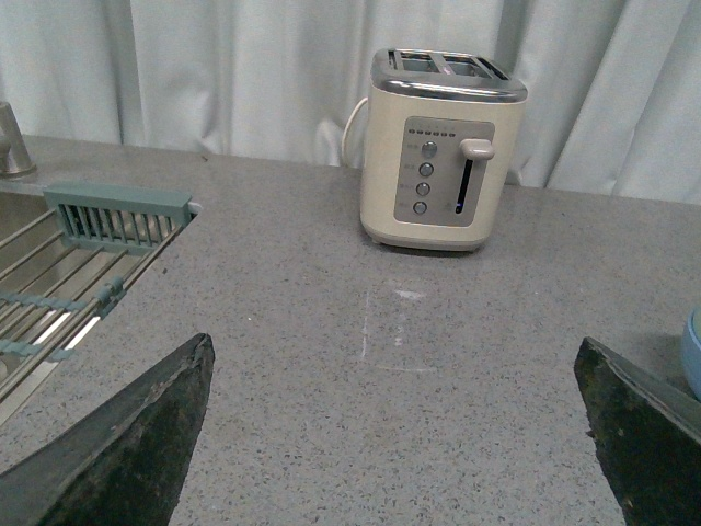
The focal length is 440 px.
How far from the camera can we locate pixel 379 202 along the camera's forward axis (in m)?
0.466

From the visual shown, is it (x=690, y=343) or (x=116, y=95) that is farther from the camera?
(x=116, y=95)

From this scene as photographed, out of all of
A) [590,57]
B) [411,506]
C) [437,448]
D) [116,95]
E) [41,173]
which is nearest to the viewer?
[411,506]

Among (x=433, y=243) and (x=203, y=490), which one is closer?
(x=203, y=490)

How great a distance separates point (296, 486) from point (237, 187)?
47.1cm

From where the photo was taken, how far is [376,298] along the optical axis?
43.0 cm

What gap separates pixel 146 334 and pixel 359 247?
24.6 cm

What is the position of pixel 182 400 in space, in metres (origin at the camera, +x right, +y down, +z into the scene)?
(-0.032, 0.025, 0.083)

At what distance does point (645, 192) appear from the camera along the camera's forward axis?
26.74 inches

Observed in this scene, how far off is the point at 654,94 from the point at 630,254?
24.5 cm

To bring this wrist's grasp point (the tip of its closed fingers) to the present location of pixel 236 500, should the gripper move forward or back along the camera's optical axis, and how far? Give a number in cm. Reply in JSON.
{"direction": "forward", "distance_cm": 15.4}

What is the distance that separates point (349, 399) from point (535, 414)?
137 millimetres

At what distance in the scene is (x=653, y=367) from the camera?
369mm

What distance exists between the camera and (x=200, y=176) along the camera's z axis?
66.8cm

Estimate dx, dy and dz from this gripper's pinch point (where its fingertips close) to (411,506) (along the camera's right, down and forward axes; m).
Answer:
(0.026, 0.122, 0.156)

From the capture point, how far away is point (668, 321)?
425 millimetres

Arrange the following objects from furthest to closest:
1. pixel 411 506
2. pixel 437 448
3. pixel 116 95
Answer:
pixel 116 95 > pixel 437 448 > pixel 411 506

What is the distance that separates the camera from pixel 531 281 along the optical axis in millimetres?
472

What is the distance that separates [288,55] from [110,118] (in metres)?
0.337

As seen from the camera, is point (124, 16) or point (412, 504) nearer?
point (412, 504)

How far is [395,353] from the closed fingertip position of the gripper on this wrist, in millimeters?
271

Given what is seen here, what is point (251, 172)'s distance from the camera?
0.691 m

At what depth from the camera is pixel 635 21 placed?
0.542 metres

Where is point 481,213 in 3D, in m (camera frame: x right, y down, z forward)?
(0.139, -0.060, 0.463)

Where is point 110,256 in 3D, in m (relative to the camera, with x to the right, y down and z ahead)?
(-0.342, -0.018, 0.619)

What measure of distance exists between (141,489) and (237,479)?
0.714ft

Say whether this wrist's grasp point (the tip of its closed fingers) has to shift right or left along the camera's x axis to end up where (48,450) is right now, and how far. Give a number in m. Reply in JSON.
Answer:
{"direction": "left", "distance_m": 0.055}
